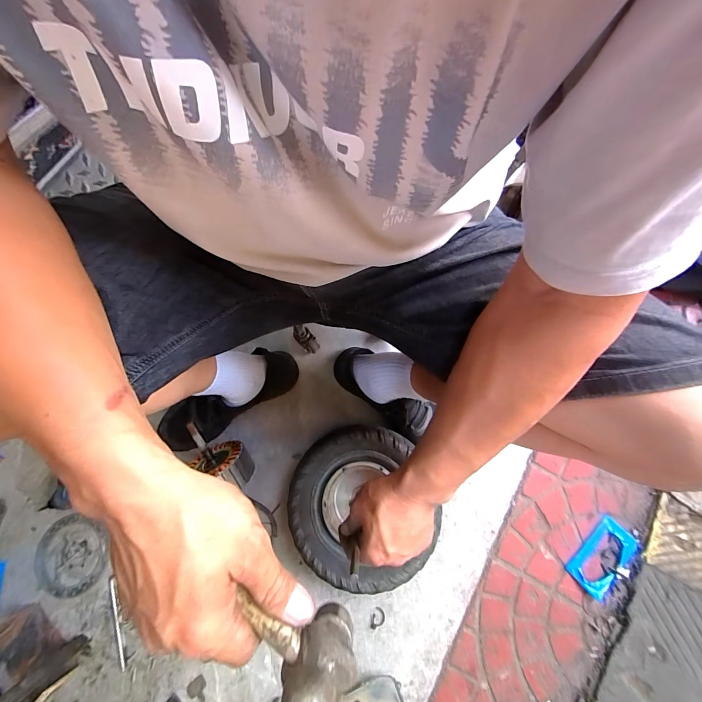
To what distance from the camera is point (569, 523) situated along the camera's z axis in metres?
0.616

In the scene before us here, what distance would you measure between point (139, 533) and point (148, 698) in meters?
0.631

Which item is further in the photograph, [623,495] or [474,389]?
[623,495]

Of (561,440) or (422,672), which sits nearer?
(561,440)

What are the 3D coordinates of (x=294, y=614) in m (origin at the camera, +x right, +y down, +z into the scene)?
(-0.037, 0.173, 0.216)

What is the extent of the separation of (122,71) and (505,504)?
736 millimetres

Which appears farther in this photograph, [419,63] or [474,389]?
[474,389]

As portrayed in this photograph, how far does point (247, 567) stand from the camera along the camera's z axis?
20.0 cm

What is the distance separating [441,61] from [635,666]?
0.910 metres

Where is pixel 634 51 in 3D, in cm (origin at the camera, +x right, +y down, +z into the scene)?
(11.5, -12.1, 13.3)

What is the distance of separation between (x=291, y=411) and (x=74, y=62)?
0.571m

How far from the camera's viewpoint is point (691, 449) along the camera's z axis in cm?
23.6

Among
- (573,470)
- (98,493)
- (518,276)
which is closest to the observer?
(98,493)

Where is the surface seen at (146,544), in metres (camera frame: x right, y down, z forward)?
(-0.115, 0.109, 0.185)

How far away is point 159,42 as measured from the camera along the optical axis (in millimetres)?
142

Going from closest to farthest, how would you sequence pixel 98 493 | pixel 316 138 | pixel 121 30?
1. pixel 121 30
2. pixel 98 493
3. pixel 316 138

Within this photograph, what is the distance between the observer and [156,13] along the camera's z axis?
5.34 inches

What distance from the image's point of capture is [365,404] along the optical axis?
0.653m

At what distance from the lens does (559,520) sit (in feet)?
2.021

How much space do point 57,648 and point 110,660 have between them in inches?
3.72

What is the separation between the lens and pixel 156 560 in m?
0.185

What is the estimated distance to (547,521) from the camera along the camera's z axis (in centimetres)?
61.3

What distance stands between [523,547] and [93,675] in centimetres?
77.7
